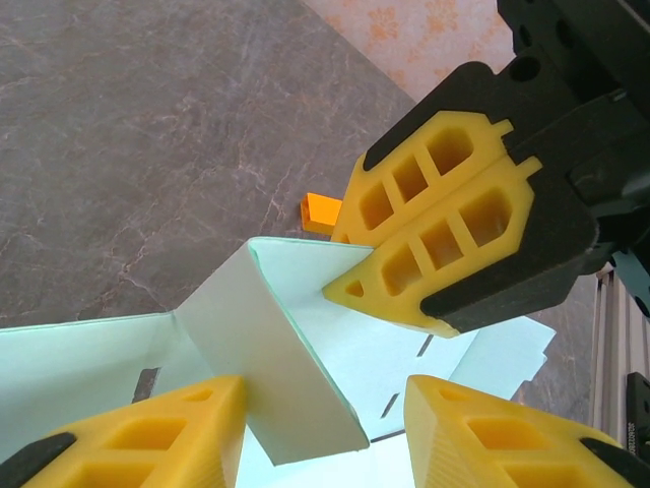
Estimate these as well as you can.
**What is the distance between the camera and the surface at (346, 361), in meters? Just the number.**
0.16

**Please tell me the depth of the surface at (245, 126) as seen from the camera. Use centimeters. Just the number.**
39

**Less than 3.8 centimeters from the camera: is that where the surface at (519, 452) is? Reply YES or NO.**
NO

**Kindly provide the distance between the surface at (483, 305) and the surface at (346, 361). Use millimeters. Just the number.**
84

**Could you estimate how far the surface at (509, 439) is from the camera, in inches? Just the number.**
3

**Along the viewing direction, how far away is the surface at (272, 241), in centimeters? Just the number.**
8

